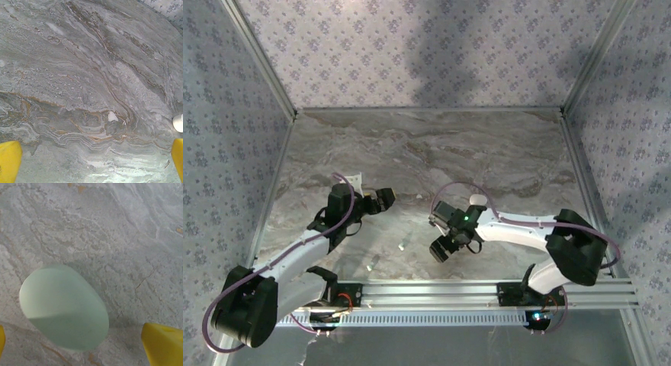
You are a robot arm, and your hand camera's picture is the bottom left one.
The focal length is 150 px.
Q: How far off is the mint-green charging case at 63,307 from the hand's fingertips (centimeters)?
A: 1.9
